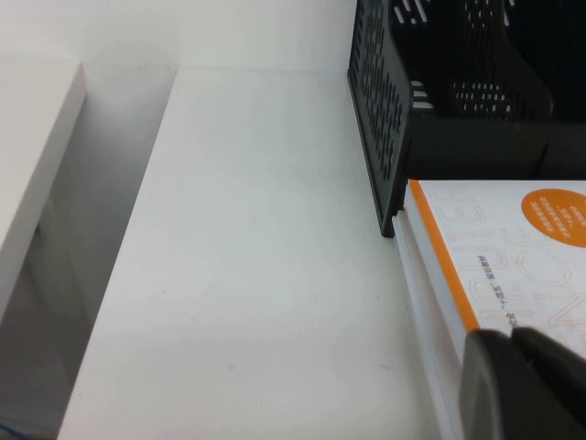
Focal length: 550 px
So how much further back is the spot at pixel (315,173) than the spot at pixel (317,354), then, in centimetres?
14.6 cm
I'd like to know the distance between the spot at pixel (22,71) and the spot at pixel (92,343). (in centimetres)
40.4 cm
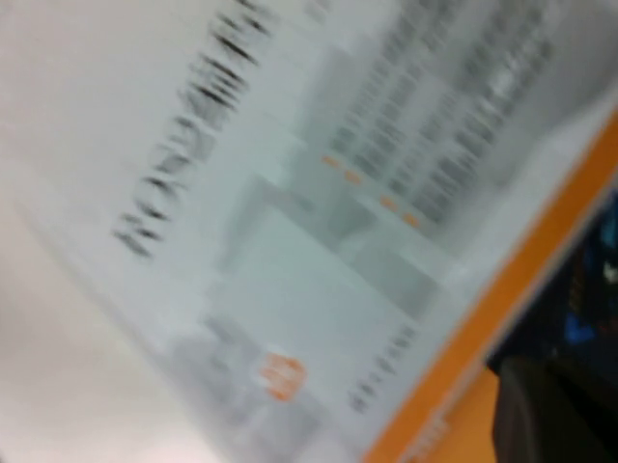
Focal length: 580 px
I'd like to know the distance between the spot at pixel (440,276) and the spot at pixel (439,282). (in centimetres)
0.2 cm
